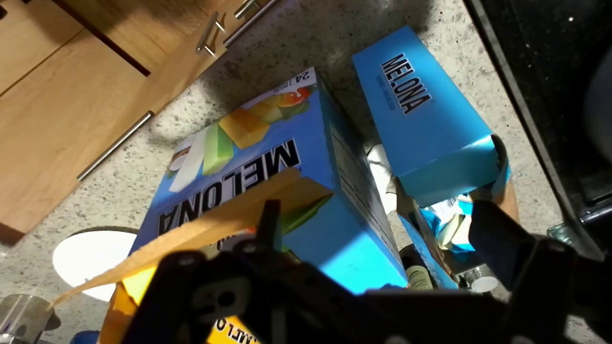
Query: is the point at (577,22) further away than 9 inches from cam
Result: Yes
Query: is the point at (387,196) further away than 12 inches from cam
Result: Yes
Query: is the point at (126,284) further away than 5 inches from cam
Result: Yes
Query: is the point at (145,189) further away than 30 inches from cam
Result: No
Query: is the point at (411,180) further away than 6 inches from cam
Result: Yes
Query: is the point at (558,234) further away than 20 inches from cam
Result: Yes
